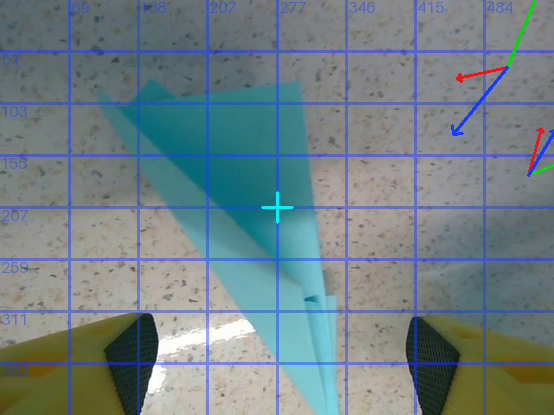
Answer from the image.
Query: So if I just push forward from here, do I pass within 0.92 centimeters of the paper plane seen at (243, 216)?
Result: no
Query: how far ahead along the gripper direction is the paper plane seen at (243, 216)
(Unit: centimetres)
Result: Around 7.5 centimeters to go.
